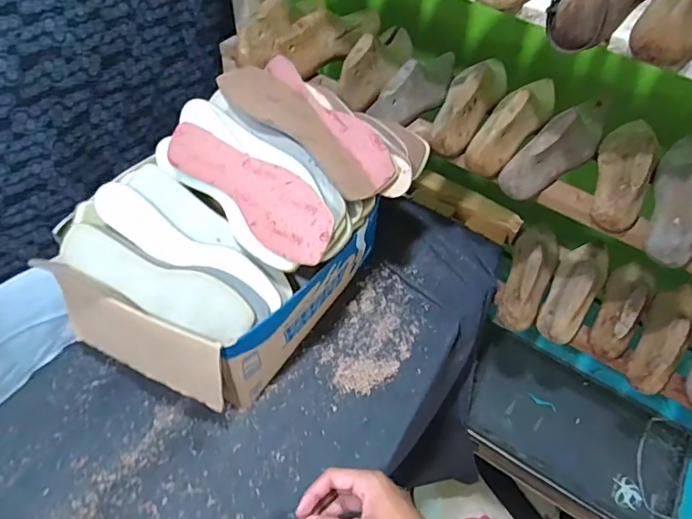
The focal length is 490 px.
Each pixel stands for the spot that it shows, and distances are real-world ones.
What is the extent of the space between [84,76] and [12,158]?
156mm

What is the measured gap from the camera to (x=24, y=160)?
71.6 cm

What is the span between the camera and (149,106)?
2.816 ft

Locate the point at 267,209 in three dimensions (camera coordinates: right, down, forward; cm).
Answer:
(-9.0, -5.7, 56.7)

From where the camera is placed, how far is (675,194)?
596 millimetres

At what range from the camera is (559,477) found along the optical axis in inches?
34.68

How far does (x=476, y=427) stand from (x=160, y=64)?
870mm

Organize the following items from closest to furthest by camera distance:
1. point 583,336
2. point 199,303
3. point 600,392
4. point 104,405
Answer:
point 199,303 → point 104,405 → point 583,336 → point 600,392

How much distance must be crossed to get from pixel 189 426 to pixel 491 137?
55.6 cm

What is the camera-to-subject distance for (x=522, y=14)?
1.757ft

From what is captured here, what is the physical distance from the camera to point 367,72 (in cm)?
71.6

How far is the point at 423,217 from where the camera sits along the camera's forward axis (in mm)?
900

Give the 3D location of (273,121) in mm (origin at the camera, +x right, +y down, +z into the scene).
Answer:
(-88, -169, 602)

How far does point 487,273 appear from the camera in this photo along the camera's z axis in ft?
2.71

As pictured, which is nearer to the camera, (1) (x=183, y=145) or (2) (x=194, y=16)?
(1) (x=183, y=145)

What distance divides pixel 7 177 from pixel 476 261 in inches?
28.85

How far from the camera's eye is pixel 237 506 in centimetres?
59.3

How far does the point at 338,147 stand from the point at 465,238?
35.7 cm

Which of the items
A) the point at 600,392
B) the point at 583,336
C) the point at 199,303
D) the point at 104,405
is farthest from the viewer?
the point at 600,392

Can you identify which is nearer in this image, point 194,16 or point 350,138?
point 350,138

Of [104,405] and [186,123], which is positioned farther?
[104,405]

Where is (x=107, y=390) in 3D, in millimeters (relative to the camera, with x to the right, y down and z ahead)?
(-330, 181, 686)

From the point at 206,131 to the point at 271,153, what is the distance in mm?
81
